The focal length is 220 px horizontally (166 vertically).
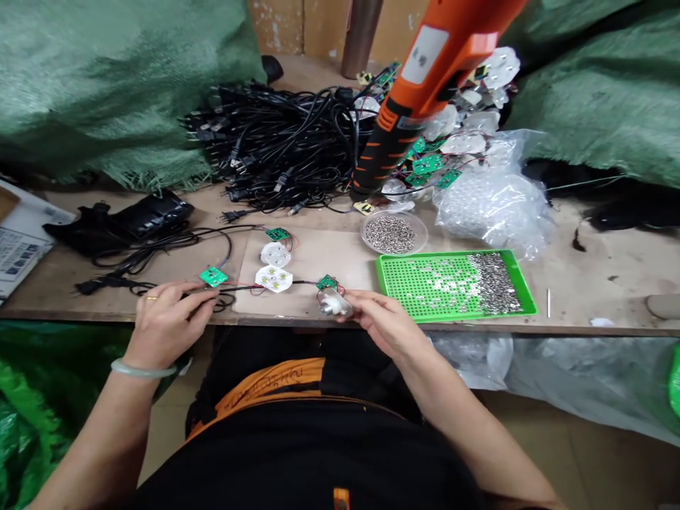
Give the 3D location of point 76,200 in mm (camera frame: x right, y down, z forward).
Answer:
(-476, -131, 363)

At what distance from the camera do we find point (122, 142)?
0.298 m

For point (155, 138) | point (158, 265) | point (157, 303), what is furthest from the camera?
point (158, 265)

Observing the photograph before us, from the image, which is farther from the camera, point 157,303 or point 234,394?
point 234,394

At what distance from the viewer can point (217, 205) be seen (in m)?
0.412

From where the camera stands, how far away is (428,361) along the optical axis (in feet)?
0.889

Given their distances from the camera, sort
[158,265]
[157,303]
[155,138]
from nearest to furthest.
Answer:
[157,303] < [155,138] < [158,265]

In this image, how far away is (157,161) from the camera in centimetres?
34.1

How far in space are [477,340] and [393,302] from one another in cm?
61.9

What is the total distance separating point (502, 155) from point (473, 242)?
19.5 centimetres

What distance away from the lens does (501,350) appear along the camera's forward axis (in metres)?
0.713

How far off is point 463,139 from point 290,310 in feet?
1.447

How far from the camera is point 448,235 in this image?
44.2 centimetres

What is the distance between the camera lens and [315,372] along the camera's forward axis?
349 millimetres

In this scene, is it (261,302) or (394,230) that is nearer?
(261,302)

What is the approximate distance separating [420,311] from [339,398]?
0.211 meters

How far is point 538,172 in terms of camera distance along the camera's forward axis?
1.519 ft

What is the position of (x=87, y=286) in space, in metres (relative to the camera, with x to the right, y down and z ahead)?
(-0.402, 0.067, 0.321)

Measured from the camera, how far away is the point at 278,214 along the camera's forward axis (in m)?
0.425

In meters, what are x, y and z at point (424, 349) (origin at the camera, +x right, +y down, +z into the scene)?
(0.099, 0.149, 0.275)

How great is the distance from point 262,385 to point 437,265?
0.391 meters

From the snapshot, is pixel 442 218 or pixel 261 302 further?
pixel 442 218

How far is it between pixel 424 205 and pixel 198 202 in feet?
1.485
